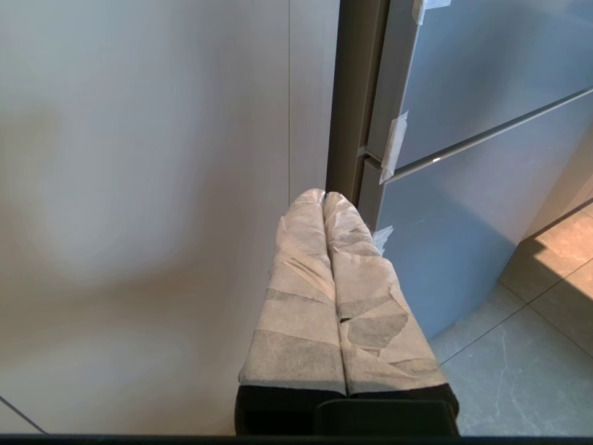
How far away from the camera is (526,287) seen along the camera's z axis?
1420 millimetres

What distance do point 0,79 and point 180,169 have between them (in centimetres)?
18.6

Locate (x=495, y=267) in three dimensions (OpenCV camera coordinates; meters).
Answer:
(0.562, 0.126, 1.142)

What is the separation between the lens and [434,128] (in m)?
0.551

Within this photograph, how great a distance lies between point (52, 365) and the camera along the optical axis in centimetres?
52.9

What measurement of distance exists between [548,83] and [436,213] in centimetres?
26.8

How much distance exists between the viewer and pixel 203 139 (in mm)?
453

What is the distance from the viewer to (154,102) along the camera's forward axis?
0.393 m

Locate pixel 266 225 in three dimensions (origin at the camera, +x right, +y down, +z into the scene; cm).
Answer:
(-4.6, 0.5, 60.9)

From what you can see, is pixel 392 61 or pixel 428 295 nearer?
pixel 392 61

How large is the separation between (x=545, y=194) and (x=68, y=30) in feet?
3.459

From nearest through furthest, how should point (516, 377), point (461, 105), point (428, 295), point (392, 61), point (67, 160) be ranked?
point (67, 160)
point (392, 61)
point (461, 105)
point (428, 295)
point (516, 377)

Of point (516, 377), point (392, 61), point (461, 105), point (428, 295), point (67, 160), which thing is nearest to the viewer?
point (67, 160)

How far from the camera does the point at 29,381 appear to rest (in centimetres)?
52.3

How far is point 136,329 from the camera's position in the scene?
0.583 m

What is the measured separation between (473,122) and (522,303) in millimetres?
1022

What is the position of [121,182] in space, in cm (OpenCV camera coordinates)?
(-18.7, -4.3, 42.5)

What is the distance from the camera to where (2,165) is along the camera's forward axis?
13.71 inches

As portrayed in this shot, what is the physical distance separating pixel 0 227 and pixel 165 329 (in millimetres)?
303

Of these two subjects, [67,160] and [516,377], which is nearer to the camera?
[67,160]

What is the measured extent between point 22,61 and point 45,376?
0.422m

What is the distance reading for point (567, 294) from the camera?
1405 millimetres

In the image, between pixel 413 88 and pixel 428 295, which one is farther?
pixel 428 295
